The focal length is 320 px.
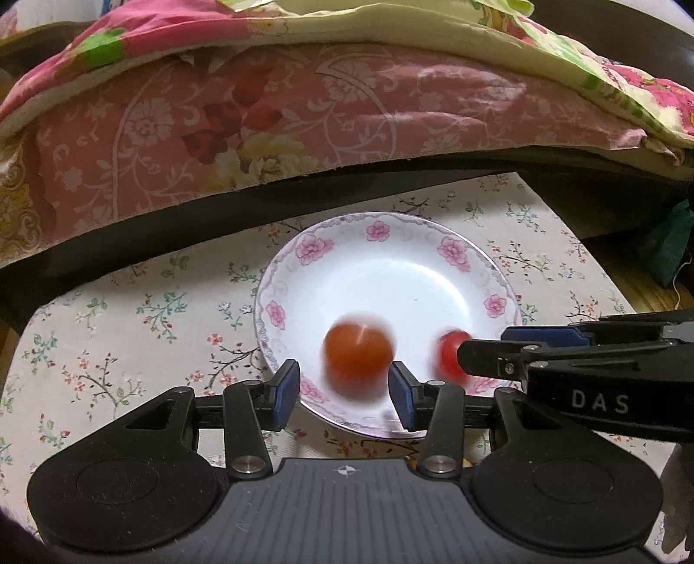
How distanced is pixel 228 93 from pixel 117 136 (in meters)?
0.098

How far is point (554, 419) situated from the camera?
0.070m

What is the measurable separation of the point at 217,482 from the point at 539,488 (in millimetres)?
61

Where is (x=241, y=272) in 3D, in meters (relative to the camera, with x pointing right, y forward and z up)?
(-0.089, 0.265, 0.019)

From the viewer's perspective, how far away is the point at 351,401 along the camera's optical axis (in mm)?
185

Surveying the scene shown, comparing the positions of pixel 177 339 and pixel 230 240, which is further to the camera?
pixel 230 240

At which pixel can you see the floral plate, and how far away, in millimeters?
(391, 228), 269 millimeters

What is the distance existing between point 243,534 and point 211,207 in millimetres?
265

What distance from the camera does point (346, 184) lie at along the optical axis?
11.14 inches

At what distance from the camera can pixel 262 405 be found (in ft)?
0.355

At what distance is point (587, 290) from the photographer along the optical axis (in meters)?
0.269

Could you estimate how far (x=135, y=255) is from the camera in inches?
10.08

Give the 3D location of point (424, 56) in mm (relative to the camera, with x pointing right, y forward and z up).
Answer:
(73, 239, 224)

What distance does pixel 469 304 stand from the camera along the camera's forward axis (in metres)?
0.240

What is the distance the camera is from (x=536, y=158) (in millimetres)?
336

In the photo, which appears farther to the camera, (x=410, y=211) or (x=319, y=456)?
(x=410, y=211)

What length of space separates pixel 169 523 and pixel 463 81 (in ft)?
1.150

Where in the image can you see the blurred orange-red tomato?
(358, 358)

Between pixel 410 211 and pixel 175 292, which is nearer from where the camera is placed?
pixel 175 292
